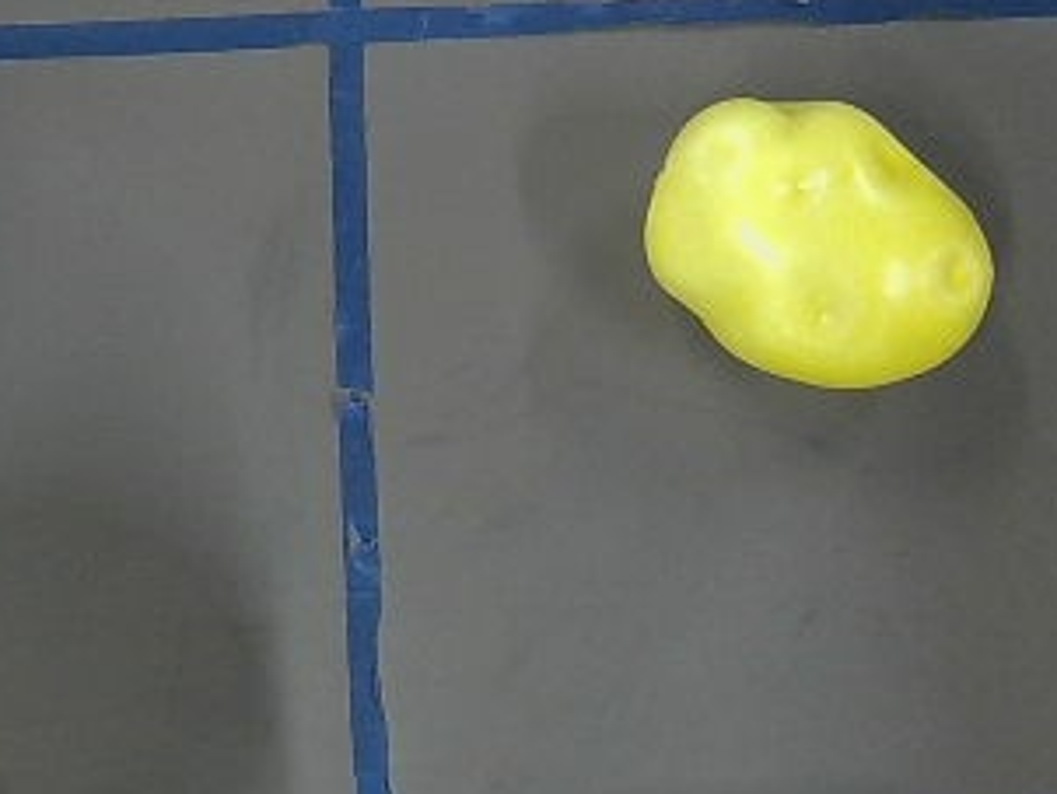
Question: Give me the depth of the yellow pepper.
Answer: 41.5 cm

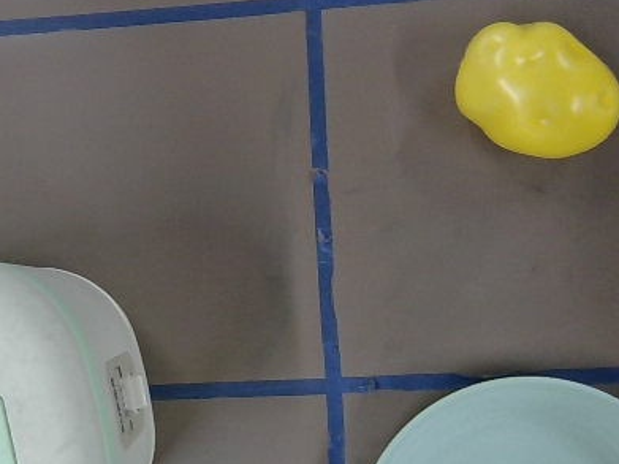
Question: Give me the depth of the yellow pepper.
Answer: 40.1 cm

